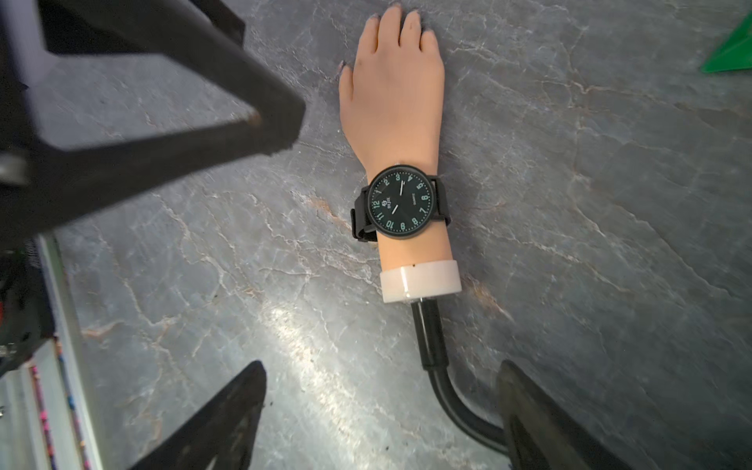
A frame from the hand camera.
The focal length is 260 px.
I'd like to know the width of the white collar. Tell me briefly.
Approximately 0.017m.
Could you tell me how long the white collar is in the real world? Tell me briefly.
About 0.044m, I think.
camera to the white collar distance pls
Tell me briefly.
It's 0.142m away.
